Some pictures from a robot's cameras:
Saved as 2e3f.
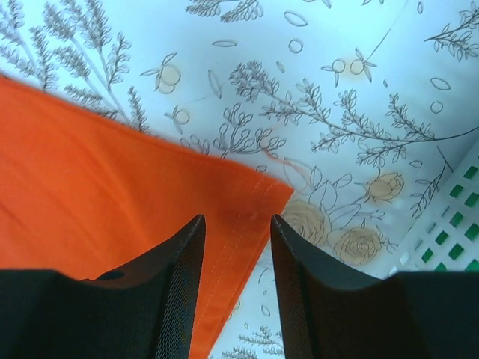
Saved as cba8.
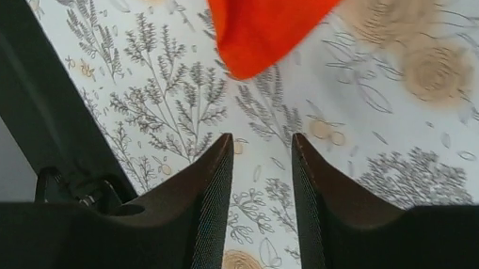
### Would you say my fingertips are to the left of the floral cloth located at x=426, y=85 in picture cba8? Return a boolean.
true

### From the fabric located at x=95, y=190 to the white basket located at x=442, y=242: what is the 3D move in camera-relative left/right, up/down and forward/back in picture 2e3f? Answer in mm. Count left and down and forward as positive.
-169, +22, -29

